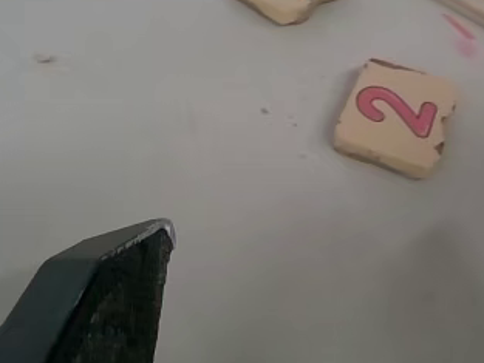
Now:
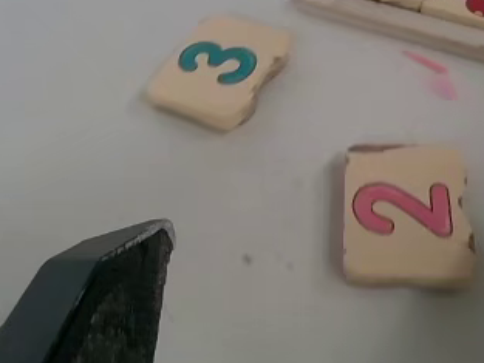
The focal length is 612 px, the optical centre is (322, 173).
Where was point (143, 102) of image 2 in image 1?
out of view
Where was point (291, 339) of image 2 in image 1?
[277, 165]
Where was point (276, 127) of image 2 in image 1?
[319, 31]
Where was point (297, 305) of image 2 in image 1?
[290, 146]
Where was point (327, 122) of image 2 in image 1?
[360, 40]
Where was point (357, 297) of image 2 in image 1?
[337, 156]
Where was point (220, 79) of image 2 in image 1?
out of view
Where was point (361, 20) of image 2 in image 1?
out of view
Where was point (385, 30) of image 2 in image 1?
out of view
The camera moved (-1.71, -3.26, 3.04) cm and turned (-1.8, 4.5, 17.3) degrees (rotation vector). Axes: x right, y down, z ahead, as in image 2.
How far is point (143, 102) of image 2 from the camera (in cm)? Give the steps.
Match in image 1: out of view, so can't triangulate
Depth ≈ 15.4 cm
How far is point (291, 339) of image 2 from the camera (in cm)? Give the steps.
Match in image 1: (277, 165)
Lens distortion: small
Without the rotation = (277, 165) rotated by (1.8, -4.5, -17.3) degrees = (226, 167)
Disparity in y = 167 - 339 = -172 px
Pixels from centre = 167 - 173 = -6 px
Depth = (focal length × move down - pixels from centre × move ahead) / disparity = (612 × (-3.26) - (-6) × 3.04) / (-172) = (-1995.12 - (-18.24)) / (-172) = -1976.88 / (-172) = 11.5 cm
